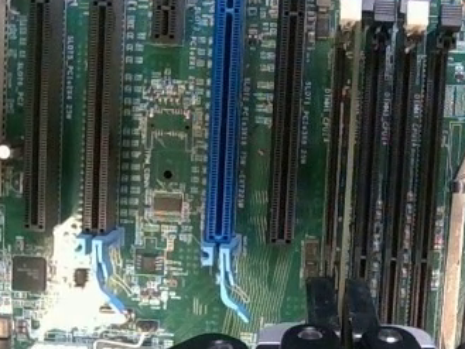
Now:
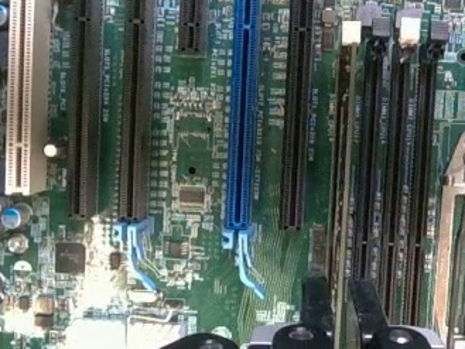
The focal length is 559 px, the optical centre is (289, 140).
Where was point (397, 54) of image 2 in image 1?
[402, 43]
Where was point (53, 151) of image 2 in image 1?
[6, 153]
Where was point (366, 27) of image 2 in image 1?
[367, 12]
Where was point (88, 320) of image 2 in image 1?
[49, 344]
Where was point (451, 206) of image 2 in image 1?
[462, 216]
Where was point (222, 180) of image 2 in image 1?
[202, 185]
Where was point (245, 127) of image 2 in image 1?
[227, 126]
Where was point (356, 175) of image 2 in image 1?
[355, 181]
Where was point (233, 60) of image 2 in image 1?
[215, 49]
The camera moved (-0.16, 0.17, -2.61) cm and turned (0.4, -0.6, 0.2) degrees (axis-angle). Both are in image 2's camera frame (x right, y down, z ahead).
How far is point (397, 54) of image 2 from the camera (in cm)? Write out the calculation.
Same point in image 1: (402, 43)
Lens distortion: small
Without the rotation = (402, 43) rotated by (-0.4, 0.6, -0.2) degrees = (408, 46)
Parallax in x = 408 - 397 = 11 px
Pixels from centre = 408 - 289 = 119 px
Depth = (focal length · move right - pixels from centre · move ahead) / parallax = (559 · (-0.16) - 119 · (-2.61)) / 11 = (-89.44 - (-310.59)) / 11 = 221.15 / 11 = 20.1 cm
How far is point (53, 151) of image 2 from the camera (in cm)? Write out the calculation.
Same point in image 1: (6, 153)
Lens distortion: small
Without the rotation = (6, 153) rotated by (-0.4, 0.6, -0.2) degrees = (13, 158)
Parallax in x = 13 - 53 = -40 px
Pixels from centre = 13 - 289 = -276 px
Depth = (focal length · move right - pixels from centre · move ahead) / parallax = (559 · (-0.16) - (-276) · (-2.61)) / (-40) = (-89.44 - 720.36) / (-40) = -809.8 / (-40) = 20.2 cm
